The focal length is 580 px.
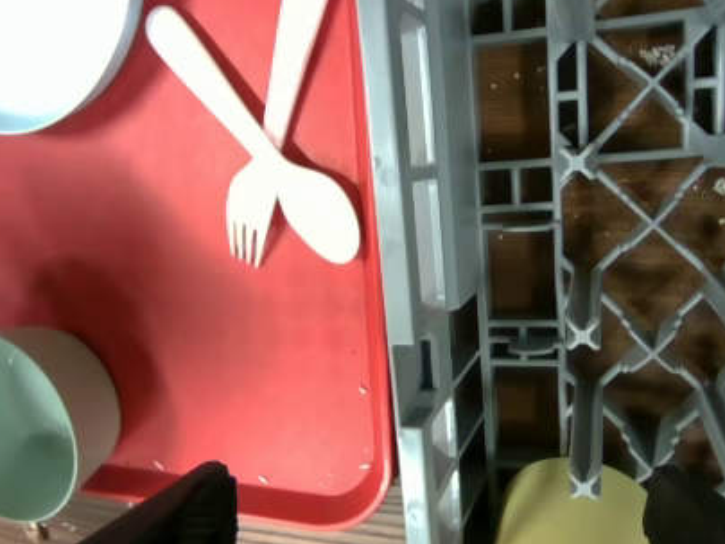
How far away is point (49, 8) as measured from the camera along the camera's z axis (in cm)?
33.6

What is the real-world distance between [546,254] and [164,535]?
21.5 cm

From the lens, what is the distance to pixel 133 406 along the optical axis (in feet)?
1.24

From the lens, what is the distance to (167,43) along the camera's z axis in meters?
0.30

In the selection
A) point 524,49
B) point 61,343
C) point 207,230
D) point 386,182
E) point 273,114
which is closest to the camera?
point 386,182

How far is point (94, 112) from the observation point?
341 millimetres

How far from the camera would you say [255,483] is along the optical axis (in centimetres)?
35.4

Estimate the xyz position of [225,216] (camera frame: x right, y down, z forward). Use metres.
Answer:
(-0.072, -0.029, 0.322)

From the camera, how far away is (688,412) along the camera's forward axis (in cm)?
23.9

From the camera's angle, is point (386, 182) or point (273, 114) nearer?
point (386, 182)

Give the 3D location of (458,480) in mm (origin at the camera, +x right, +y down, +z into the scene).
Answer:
(40, 86, 235)

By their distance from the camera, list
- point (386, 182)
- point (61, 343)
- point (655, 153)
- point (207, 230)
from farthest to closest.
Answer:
point (61, 343), point (207, 230), point (655, 153), point (386, 182)

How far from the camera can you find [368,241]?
0.29 meters

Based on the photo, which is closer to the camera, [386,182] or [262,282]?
[386,182]

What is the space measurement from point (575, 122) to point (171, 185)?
214mm

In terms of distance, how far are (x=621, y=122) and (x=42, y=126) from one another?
29.7 centimetres

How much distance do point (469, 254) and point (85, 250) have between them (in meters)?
0.24

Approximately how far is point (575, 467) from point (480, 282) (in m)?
0.10

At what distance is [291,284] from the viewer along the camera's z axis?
315 mm

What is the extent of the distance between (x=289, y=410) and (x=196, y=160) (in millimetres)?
144

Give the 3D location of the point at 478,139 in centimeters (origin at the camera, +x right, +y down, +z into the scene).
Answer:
(5.1, -5.8, 25.3)

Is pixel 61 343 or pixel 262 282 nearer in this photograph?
pixel 262 282

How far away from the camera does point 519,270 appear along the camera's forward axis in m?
0.26
